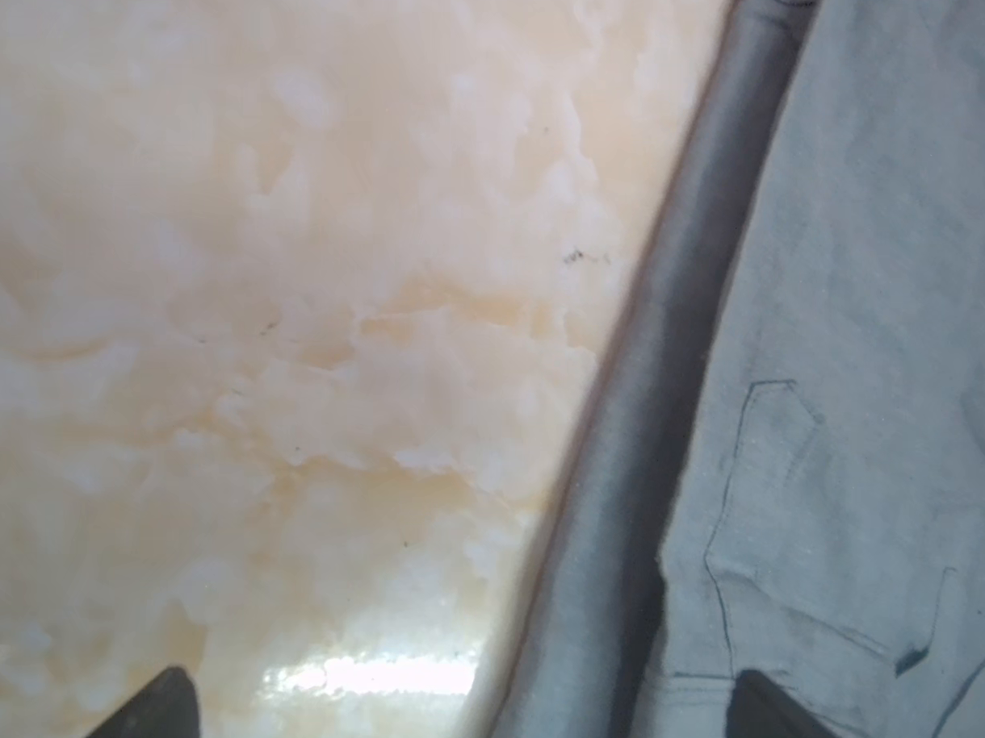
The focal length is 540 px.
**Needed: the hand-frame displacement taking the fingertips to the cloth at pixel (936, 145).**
Right: 0.20 m; up: 0.07 m; forward: 0.17 m.

